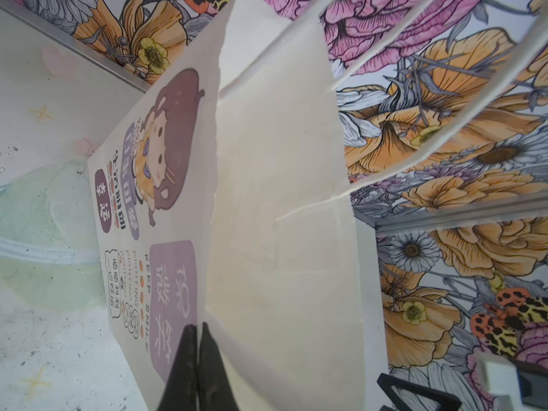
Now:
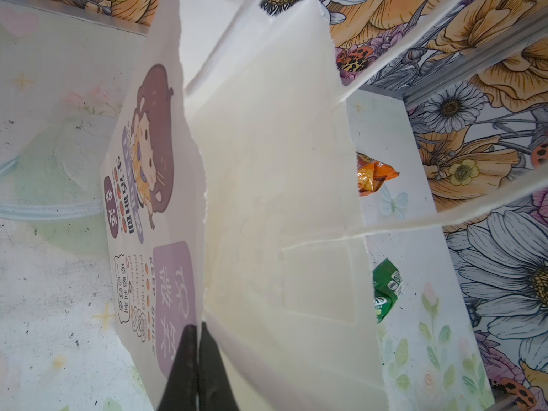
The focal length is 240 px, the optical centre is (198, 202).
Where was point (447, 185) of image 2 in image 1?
[399, 319]
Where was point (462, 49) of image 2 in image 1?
[427, 206]
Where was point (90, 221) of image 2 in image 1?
[57, 270]
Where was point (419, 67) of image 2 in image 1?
[392, 207]
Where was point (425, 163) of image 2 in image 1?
[383, 290]
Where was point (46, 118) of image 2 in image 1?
[51, 155]
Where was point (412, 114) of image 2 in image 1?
[380, 242]
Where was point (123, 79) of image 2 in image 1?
hidden
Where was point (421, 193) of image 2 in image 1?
[375, 322]
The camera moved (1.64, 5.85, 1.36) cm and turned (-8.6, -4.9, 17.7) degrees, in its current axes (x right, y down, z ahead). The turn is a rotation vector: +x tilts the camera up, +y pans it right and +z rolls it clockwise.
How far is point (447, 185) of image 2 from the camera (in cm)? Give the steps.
Match in image 1: (399, 319)
Lens distortion: small, but non-square pixels can throw off triangulation
Depth by eye: about 65.5 cm
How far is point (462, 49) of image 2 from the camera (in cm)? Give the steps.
Match in image 1: (427, 206)
Lens distortion: small, but non-square pixels can throw off triangulation
Depth by eye: about 57.9 cm
